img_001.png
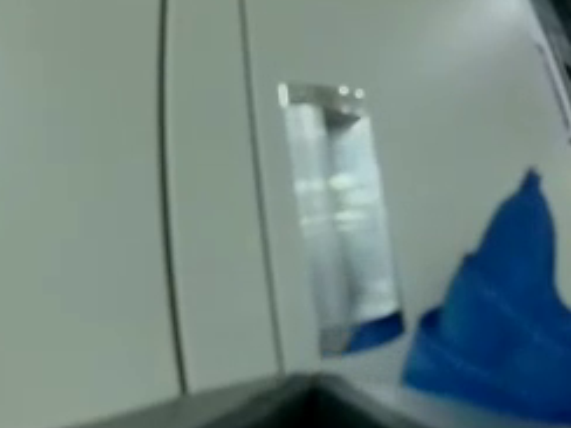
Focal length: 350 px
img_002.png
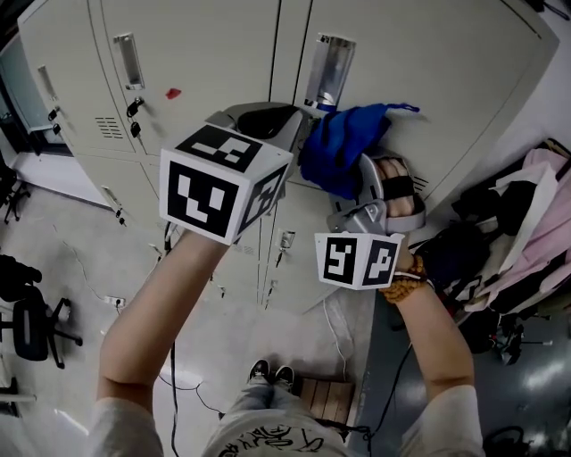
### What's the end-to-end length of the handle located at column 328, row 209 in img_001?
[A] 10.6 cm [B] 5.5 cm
A

